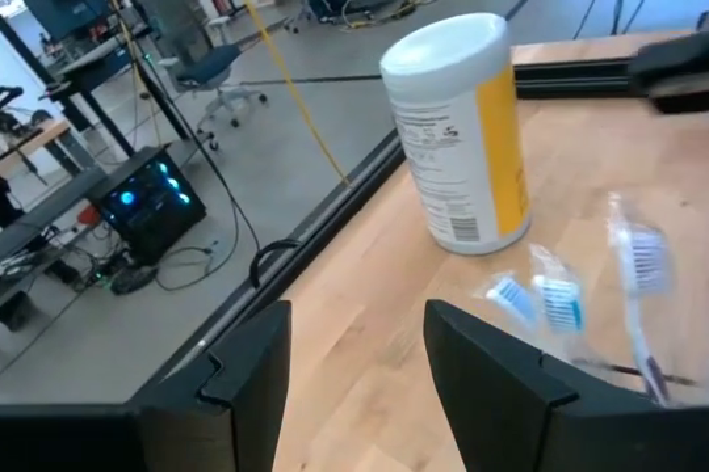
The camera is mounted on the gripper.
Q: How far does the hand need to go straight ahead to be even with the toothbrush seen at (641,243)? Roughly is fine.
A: 7 centimetres.
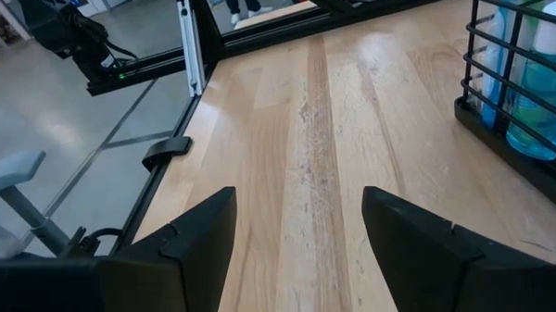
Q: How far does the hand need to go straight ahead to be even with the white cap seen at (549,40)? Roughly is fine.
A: 7 centimetres.
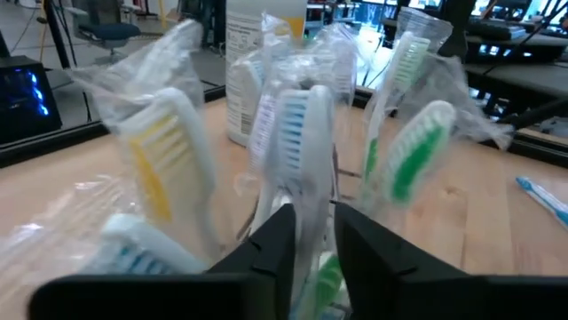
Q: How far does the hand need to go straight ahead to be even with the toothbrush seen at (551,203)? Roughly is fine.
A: 24 centimetres.
